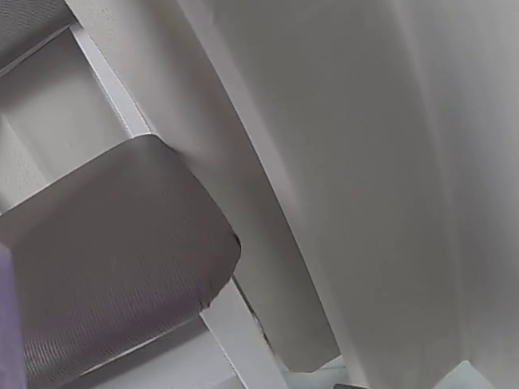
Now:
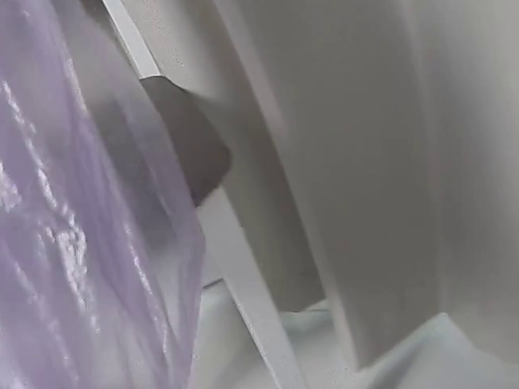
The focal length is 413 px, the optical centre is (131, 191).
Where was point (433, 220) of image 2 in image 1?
[450, 268]
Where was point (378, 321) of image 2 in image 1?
[400, 378]
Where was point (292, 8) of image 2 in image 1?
[293, 57]
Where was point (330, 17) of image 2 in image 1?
[334, 63]
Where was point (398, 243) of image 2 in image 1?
[417, 297]
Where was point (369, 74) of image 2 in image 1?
[378, 122]
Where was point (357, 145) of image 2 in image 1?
[369, 200]
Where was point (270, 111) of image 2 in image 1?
[274, 171]
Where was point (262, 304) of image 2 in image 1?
out of view
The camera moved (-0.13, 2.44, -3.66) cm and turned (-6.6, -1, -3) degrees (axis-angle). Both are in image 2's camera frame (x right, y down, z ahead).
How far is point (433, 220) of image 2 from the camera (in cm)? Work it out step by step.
In image 1: (450, 268)
Lens distortion: too large to triangulate
Estimated depth ≈ 40.8 cm
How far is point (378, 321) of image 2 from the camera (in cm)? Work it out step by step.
In image 1: (400, 378)
Lens distortion: too large to triangulate
Estimated depth ≈ 45.4 cm
